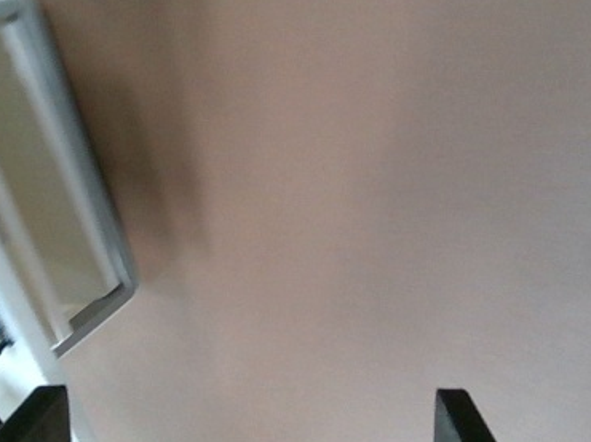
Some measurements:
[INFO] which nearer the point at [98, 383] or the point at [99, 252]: The point at [99, 252].
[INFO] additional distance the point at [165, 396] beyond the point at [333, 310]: 9.8 in.
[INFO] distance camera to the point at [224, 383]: 22.9 in.
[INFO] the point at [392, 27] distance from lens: 11.5 in.
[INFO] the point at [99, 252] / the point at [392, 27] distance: 14.1 in.
